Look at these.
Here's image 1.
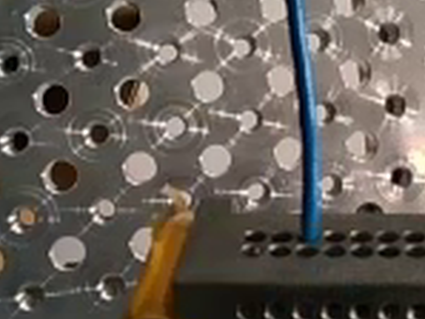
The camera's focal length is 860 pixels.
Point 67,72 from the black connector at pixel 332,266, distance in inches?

5.3 in.

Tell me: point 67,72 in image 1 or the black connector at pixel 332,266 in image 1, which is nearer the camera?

The black connector at pixel 332,266 in image 1.

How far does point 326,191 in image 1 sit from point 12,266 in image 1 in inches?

3.3 in.

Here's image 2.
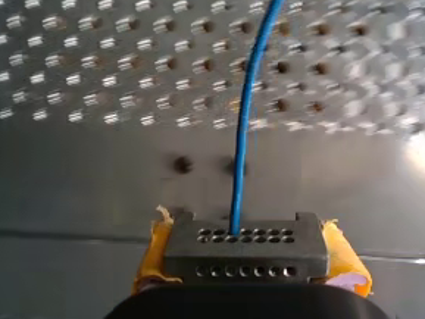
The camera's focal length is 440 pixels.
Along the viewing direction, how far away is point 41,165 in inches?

10.0 in.

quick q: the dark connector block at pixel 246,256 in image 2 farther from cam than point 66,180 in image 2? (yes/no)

No.

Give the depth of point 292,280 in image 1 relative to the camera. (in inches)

4.1 in.

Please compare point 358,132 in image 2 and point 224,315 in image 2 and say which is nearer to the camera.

Point 224,315 in image 2.

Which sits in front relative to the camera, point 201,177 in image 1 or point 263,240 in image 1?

Point 263,240 in image 1.

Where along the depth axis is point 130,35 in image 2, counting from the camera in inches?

9.5 in.

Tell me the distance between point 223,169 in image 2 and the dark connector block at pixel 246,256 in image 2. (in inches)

5.4 in.

